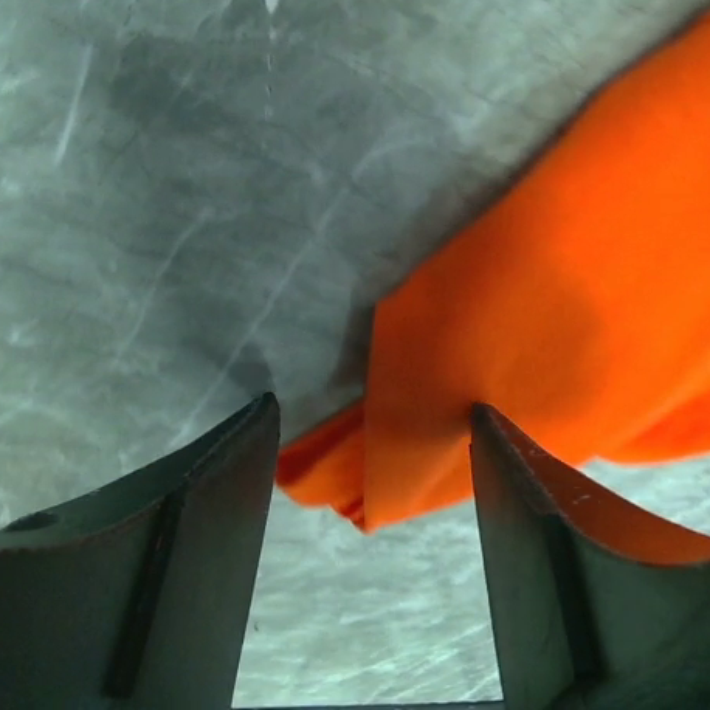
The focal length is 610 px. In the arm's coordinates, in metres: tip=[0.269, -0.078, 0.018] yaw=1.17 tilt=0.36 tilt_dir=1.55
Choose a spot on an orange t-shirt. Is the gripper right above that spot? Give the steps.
Orange t-shirt: at (676, 290)
Going straight down, the gripper lands at: (373, 413)
Error right in the image ≈ 0.069 m
Error up in the image ≈ 0.030 m
Image right, in the arm's axes = (cos(yaw), sin(yaw)) = (cos(1.17), sin(1.17)) = (0.390, 0.921)
Image up, in the arm's axes = (-sin(yaw), cos(yaw)) = (-0.921, 0.390)
Move = error right * image right + error up * image up = 0.069 * (0.390, 0.921) + 0.030 * (-0.921, 0.390) = (-0.001, 0.075) m
New position = tip + move = (0.269, -0.078) + (-0.001, 0.075) = (0.268, -0.003) m
Length of the move = sqrt((-0.001)^2 + 0.075^2) = 0.075 m
Lined up (within 0.02 m)? 0.075 >= 0.02, so no
